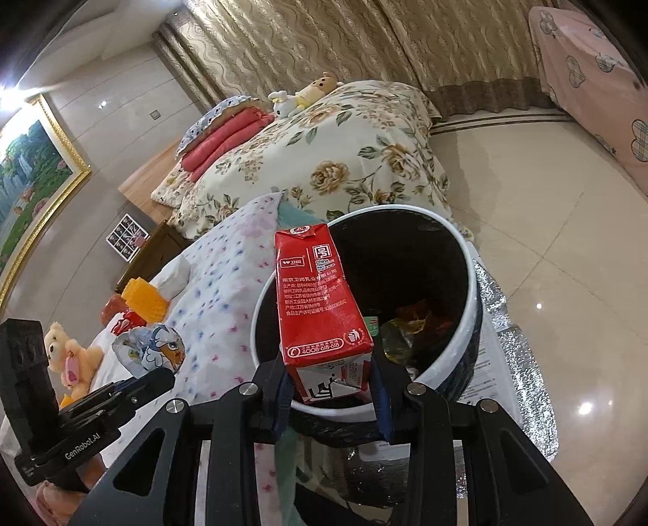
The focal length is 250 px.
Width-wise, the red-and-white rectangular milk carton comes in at 31 millimeters.
